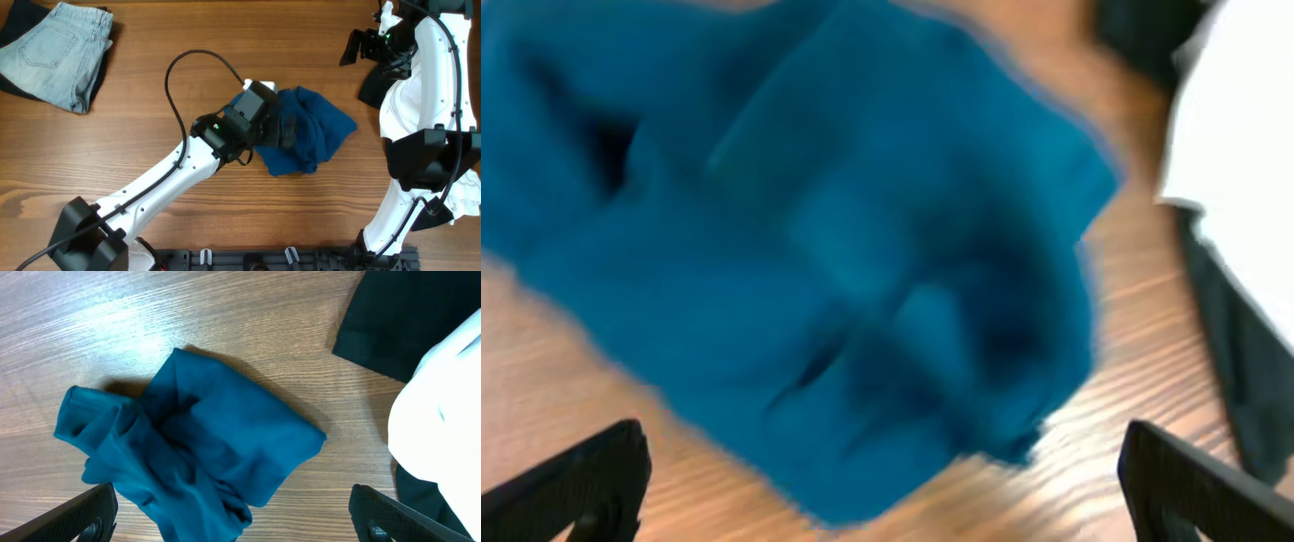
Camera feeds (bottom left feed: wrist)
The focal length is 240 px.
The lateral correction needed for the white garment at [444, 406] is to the right.
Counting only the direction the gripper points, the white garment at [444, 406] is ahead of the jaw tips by 114 mm.
